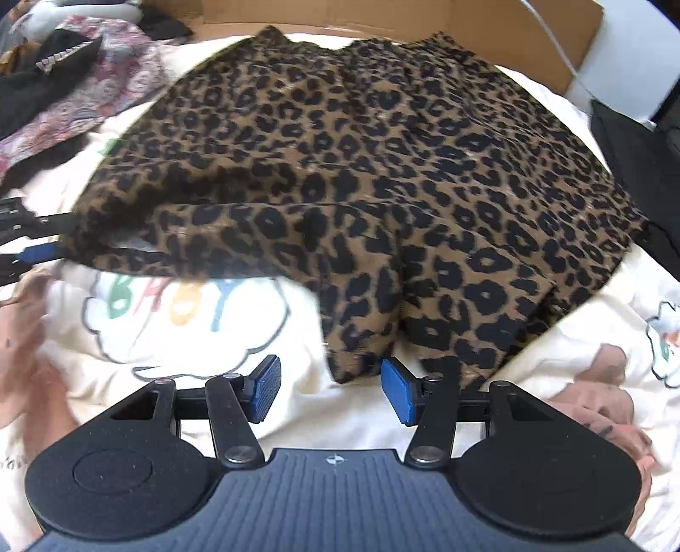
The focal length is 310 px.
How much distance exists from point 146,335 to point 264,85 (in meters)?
0.265

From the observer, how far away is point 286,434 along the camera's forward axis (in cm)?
17.0

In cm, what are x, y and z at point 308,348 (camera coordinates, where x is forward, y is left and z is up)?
(19.6, 1.8, -3.8)

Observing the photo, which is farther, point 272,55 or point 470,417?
point 272,55

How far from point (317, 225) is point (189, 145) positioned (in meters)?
0.166

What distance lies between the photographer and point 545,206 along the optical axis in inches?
9.73

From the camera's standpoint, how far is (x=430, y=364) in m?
0.191

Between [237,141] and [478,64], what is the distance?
1.146 feet

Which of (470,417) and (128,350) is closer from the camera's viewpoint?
(470,417)

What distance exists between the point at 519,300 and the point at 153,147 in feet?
1.107

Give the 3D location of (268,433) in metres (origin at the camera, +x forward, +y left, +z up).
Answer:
(0.171, 0.040, -0.086)

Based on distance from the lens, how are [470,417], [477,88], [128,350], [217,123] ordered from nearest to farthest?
[470,417] → [128,350] → [217,123] → [477,88]

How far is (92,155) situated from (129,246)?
0.602 ft

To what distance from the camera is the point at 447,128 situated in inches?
10.72

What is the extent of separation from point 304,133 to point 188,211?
0.419 feet

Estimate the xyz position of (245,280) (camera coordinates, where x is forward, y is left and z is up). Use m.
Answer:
(0.218, 0.064, 0.005)

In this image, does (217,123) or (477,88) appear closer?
(217,123)

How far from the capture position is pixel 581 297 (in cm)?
22.1

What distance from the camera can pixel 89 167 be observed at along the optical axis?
26.6 centimetres

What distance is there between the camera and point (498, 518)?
0.037 m

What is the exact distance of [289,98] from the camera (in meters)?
0.267

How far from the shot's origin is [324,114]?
0.880 feet

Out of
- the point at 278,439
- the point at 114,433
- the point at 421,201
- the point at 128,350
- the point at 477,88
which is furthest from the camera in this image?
the point at 477,88
